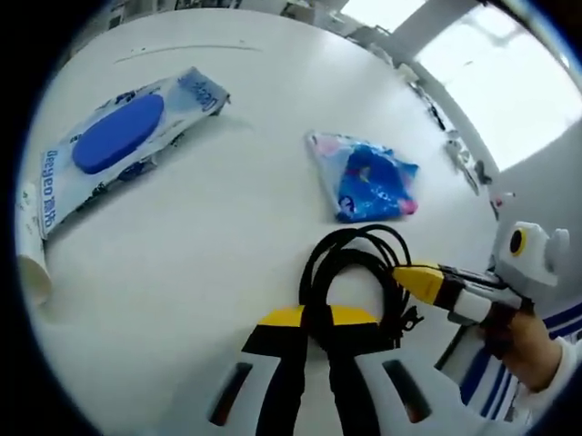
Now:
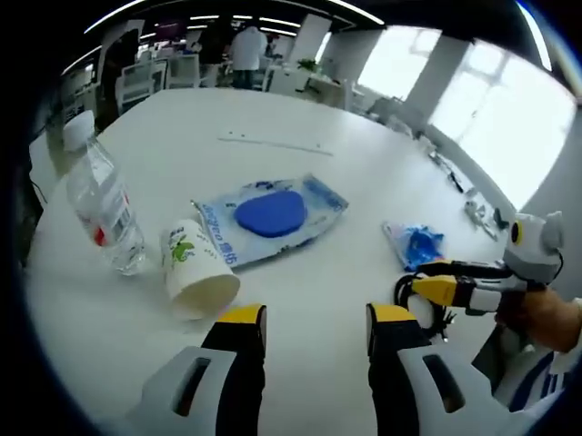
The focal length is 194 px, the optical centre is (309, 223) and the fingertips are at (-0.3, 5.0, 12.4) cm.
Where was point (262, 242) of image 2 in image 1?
[85, 181]
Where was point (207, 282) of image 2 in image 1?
out of view
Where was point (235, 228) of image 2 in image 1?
[68, 170]
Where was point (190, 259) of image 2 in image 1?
out of view
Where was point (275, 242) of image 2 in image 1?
[96, 179]
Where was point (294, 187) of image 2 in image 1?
[161, 89]
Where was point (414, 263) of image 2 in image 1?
[359, 208]
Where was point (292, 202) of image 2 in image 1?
[146, 109]
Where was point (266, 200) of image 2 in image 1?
[116, 116]
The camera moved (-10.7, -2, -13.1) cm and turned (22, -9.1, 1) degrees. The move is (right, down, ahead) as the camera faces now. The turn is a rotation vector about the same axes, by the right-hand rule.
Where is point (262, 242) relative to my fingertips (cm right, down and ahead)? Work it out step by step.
Match in image 1: (85, 181)
Lens distortion: too large to triangulate
Depth by eye: about 23.2 cm
Right of the camera: about -5.8 cm
Down from the camera: about 2.2 cm
From the fingertips = (right, down, depth) - fingertips = (-5.8, 2.2, 23.2) - (-0.3, 5.0, 12.4) = (-5.5, -2.8, 10.8) cm
Would closing now pinch that exact spot? no
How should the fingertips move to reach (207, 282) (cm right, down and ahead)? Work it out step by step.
Match in image 1: out of view, so can't triangulate
Depth by eye: about 13.2 cm
Right of the camera: about -8.0 cm
Down from the camera: about 4.6 cm
From the fingertips = (right, down, depth) - fingertips = (-8.0, 4.6, 13.2) - (-0.3, 5.0, 12.4) = (-7.7, -0.4, 0.8) cm
Would closing now pinch that exact spot? no
